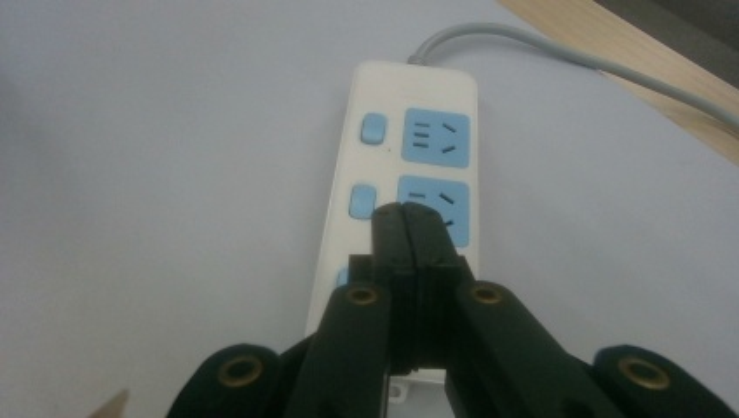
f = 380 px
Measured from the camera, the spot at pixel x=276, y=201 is 0.207 meters away.
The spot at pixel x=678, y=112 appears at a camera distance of 0.267 meters.
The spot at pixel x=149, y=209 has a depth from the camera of 0.201 meters.
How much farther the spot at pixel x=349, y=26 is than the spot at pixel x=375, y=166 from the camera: 0.081 meters.
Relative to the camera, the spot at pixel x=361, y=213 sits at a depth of 0.177 meters.
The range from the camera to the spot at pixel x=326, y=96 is 0.241 meters.
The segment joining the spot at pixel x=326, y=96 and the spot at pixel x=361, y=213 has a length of 0.101 meters.
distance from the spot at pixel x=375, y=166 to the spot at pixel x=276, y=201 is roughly 0.060 meters
